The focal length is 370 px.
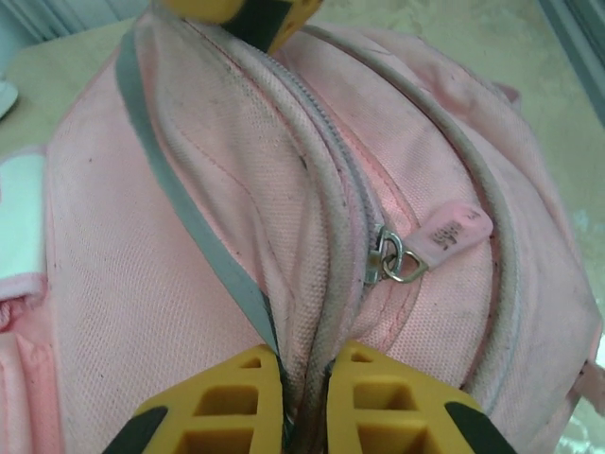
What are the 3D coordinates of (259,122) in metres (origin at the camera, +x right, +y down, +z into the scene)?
(-0.010, -0.026, 0.094)

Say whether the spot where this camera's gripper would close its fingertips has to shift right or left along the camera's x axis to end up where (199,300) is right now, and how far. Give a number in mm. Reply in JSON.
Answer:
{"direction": "left", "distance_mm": 33}

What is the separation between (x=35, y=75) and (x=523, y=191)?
637mm

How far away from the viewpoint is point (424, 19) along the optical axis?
34.4 centimetres

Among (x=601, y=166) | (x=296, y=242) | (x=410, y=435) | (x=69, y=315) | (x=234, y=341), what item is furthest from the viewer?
(x=601, y=166)

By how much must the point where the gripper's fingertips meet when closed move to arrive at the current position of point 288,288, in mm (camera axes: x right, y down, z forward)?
(-3, -20, -11)

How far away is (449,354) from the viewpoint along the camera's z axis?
88 millimetres

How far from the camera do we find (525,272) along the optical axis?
9.5 cm

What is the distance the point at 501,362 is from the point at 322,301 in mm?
48

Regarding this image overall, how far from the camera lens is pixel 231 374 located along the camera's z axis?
0.244 ft

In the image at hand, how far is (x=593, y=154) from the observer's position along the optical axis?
0.223m

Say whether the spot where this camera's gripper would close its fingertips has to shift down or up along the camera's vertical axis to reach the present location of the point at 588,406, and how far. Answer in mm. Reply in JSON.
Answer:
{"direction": "down", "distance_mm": 44}

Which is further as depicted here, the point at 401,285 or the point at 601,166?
the point at 601,166

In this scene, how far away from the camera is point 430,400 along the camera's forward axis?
0.063m

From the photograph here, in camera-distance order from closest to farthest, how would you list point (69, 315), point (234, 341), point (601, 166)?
point (234, 341), point (69, 315), point (601, 166)

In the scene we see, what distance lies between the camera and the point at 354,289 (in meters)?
0.076

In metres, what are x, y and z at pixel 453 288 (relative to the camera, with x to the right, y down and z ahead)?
(0.039, 0.016, 0.093)

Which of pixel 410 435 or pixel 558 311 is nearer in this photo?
pixel 410 435

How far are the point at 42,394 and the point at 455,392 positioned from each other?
0.457ft

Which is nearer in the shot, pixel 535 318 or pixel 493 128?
pixel 535 318

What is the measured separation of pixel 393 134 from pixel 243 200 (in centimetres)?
5.4

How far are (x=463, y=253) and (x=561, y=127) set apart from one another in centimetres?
20.6

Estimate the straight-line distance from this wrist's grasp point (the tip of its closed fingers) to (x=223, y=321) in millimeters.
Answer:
32

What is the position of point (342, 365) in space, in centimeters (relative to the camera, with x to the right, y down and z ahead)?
(0.9, 2.9, 7.6)

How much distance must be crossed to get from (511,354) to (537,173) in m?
0.073

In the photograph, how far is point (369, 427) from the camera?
0.187ft

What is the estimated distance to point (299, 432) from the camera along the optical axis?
0.241 feet
